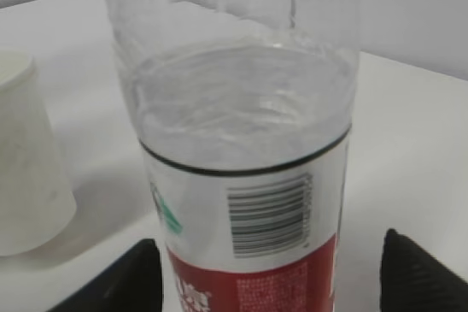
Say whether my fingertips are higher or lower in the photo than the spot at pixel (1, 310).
higher
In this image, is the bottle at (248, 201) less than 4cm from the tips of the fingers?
yes
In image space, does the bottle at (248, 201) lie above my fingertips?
yes
